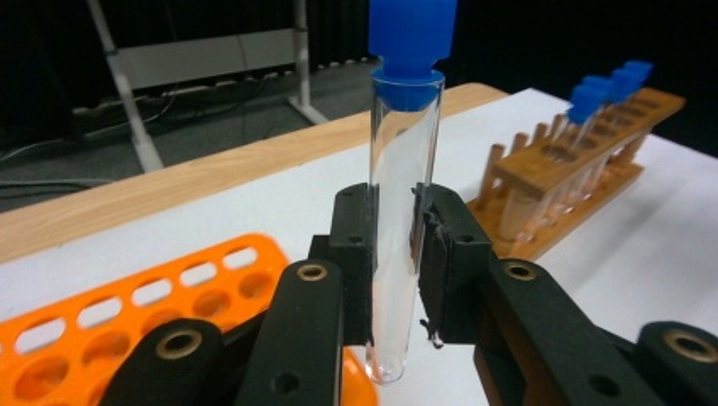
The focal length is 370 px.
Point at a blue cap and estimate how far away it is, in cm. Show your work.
Position in the image: (586, 95)
Edges: (571, 98), (595, 110)
Span in the image = √((595 - 571)² + (110 - 98)²) = 27 px
Real span ≈ 1.5 cm
Depth = focal length × real span / span in the image = 370 × 1.5 / 27 = 20.6 cm
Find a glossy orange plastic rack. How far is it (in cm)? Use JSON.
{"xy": [68, 342], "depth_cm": 15.8}
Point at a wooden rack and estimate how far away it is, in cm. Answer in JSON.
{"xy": [554, 181], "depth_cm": 21.0}
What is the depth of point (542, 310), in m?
0.061
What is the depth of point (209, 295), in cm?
18.3
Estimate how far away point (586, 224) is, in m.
0.314
